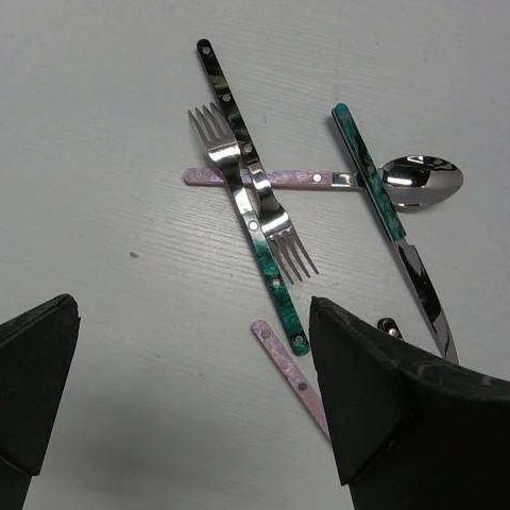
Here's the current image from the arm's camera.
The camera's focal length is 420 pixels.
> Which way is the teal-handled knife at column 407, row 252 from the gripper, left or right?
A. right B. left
A
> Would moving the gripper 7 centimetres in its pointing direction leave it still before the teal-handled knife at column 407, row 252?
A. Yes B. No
A
